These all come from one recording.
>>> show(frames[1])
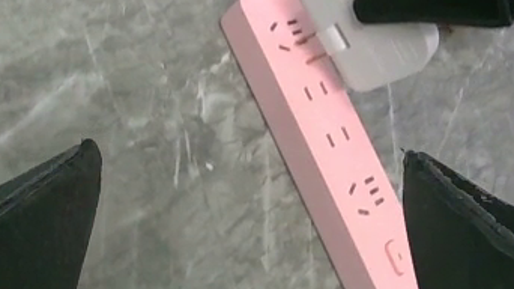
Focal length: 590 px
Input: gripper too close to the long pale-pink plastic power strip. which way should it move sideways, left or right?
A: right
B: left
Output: B
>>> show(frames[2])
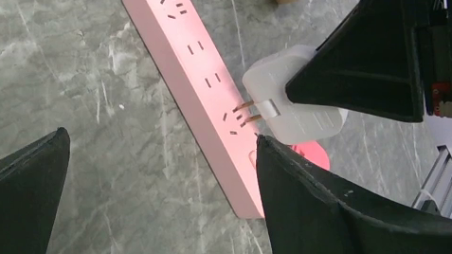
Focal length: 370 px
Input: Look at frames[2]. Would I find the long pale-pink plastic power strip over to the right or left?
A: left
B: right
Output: A
